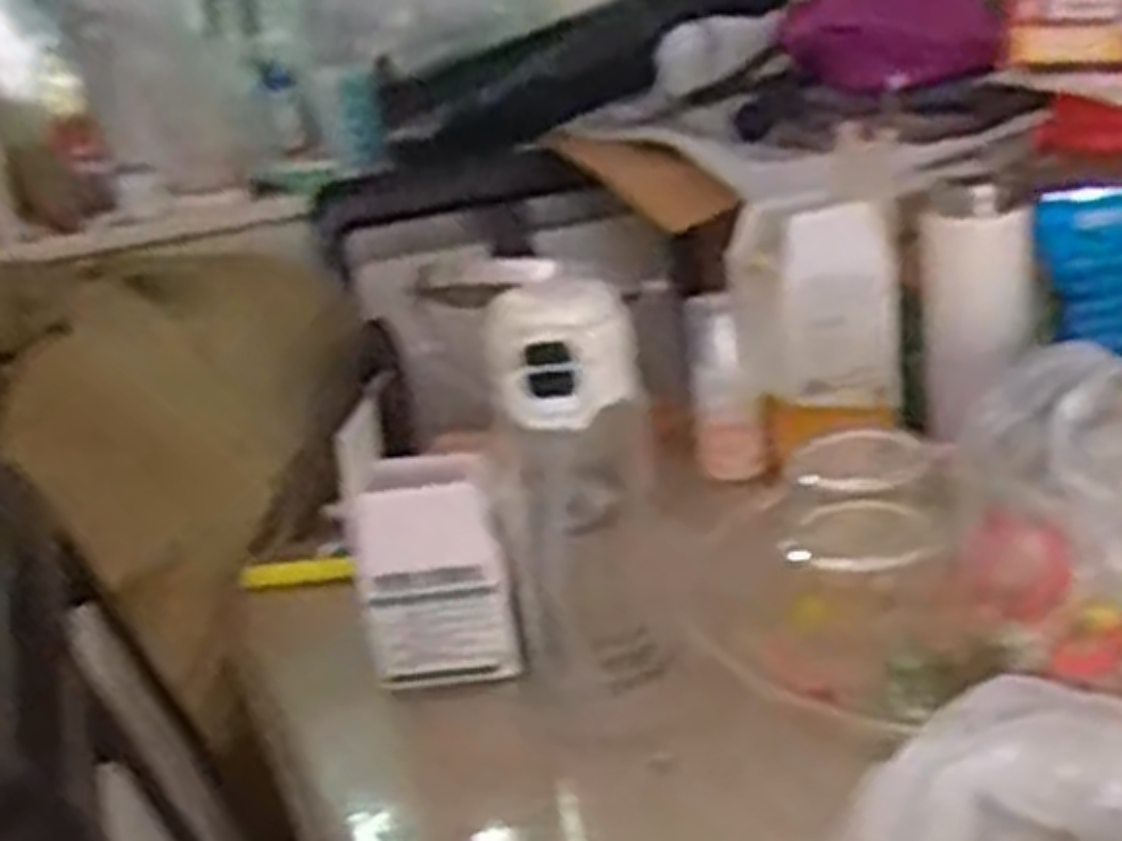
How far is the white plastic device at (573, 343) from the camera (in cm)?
65.5
